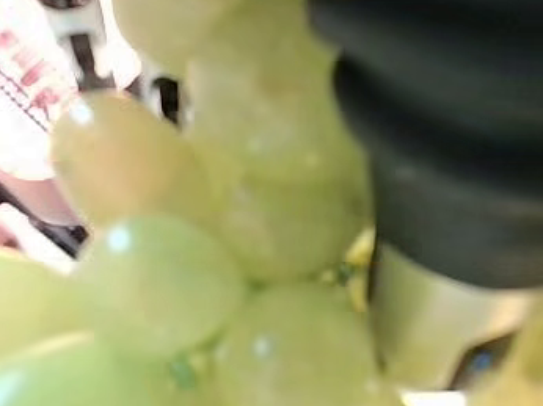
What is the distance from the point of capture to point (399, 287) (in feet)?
0.191

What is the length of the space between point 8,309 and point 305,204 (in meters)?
0.044

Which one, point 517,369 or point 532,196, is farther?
point 517,369

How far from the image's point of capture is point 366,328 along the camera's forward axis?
2.50 inches

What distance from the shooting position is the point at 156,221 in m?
0.064

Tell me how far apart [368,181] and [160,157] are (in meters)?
0.029

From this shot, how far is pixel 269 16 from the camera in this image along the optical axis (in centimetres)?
5.9

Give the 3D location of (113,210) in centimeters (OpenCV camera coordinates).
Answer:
(-2.4, 0.1, 7.0)

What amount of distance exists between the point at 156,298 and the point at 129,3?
1.58 inches

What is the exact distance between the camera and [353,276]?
0.213 feet

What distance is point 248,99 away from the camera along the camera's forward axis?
6.0 centimetres

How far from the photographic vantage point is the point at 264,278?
0.209 feet

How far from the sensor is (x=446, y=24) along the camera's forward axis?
0.042m

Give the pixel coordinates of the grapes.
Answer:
(162, 328)

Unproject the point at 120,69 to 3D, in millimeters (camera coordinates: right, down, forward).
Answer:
(-34, -30, 107)

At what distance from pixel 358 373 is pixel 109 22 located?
72mm

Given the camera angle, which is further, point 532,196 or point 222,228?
point 222,228
